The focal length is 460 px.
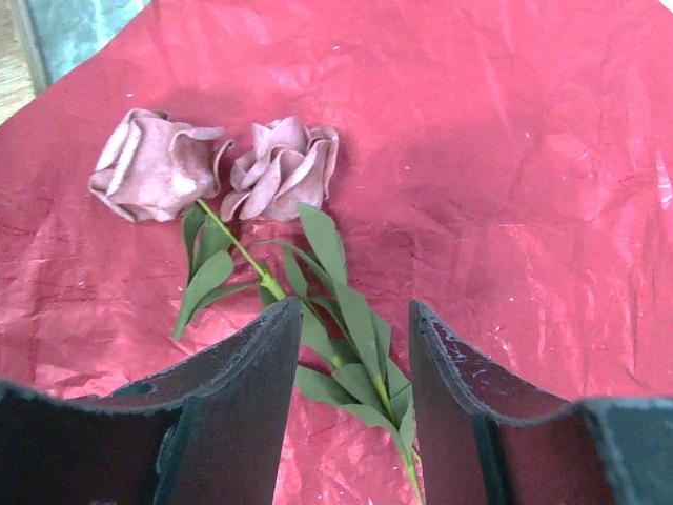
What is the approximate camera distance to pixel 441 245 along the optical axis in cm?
20.7

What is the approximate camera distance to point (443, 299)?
20.7 centimetres

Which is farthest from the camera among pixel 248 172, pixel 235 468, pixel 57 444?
pixel 248 172

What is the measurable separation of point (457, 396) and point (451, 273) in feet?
0.465

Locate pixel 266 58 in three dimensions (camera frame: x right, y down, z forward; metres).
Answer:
(-0.031, -0.087, 0.207)

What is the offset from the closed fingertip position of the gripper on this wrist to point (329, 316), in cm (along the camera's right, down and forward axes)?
(-0.8, 1.0, 5.3)

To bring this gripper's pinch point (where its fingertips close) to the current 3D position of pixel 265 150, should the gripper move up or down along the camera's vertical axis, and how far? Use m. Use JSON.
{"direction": "up", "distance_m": 0.057}

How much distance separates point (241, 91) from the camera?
0.206 metres

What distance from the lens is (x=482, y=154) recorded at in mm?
207

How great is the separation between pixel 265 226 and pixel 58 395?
0.110 m

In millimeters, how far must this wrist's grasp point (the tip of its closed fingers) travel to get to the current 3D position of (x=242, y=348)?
56

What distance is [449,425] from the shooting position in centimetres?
6.7

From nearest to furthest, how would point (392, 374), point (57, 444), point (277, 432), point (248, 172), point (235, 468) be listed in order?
point (57, 444) → point (235, 468) → point (277, 432) → point (248, 172) → point (392, 374)

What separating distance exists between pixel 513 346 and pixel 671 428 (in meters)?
0.189

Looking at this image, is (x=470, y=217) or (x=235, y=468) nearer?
(x=235, y=468)

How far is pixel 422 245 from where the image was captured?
0.680ft

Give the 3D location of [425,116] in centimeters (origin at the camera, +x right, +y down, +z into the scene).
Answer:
(4.1, -6.3, 20.8)

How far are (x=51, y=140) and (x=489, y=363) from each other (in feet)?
0.644

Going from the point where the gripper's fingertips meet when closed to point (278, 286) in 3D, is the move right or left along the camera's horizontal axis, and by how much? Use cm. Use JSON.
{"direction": "left", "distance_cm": 3.1}

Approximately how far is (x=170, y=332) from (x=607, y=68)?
23.2 centimetres

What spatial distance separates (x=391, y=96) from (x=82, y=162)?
0.448 feet

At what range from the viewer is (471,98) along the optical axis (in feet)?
0.681

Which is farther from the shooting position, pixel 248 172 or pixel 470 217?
pixel 470 217

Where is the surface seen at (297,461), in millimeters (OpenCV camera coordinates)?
(-17, 93, 204)

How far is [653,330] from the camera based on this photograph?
0.677 ft

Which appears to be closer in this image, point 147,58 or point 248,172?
point 248,172

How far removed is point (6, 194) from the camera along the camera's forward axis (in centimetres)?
19.4
